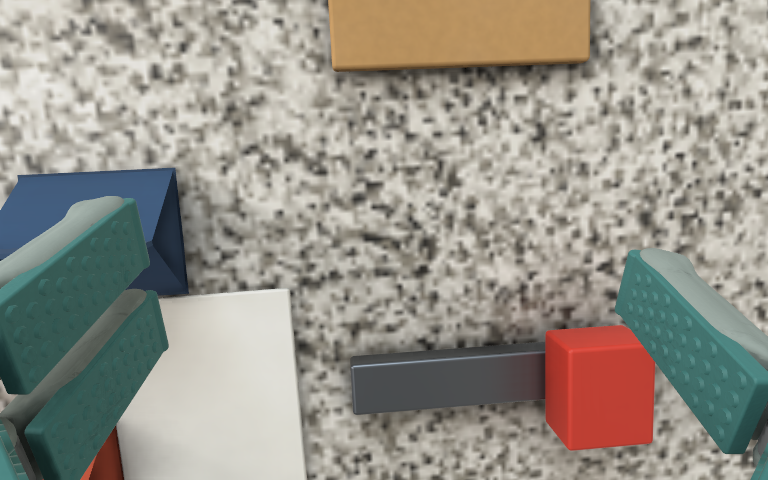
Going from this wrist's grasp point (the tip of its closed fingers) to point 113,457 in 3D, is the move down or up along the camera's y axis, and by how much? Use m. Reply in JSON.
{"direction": "down", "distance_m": 0.097}

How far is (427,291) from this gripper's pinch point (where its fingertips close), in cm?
12.6

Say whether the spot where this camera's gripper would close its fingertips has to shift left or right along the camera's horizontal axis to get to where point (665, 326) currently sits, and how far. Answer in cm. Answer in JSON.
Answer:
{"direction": "right", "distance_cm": 6.1}

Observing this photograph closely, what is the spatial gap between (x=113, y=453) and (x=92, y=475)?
1.2 centimetres

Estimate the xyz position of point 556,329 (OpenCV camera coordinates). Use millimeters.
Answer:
(89, 46, 263)

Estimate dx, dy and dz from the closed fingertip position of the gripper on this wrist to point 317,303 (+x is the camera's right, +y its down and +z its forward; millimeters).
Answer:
(-34, 22, 119)

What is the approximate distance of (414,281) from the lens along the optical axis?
0.254m

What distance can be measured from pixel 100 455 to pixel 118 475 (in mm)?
16

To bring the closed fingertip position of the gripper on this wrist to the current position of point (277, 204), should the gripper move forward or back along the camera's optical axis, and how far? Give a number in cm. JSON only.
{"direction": "forward", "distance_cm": 11.1}

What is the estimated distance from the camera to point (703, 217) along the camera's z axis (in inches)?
10.27

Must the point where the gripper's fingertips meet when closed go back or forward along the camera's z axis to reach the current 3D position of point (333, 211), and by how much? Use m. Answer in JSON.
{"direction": "forward", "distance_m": 0.113}

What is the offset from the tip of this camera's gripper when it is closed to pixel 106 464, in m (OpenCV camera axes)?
(-0.136, 0.100, 0.117)

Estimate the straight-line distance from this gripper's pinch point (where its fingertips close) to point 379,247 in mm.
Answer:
118

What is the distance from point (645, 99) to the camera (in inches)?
9.84

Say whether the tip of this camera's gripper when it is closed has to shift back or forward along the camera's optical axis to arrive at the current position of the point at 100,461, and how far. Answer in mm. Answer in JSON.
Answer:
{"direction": "forward", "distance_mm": 114}

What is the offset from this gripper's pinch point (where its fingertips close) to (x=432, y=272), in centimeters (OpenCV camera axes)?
(2.3, 0.6, 12.2)

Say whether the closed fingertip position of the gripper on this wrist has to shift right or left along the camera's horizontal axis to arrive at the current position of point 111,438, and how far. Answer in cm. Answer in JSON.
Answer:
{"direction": "left", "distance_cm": 13.5}

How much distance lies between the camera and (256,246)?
0.245m

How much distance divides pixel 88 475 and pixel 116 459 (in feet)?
0.090

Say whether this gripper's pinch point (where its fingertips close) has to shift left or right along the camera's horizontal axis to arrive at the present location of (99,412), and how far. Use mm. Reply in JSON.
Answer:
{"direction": "left", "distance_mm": 62}
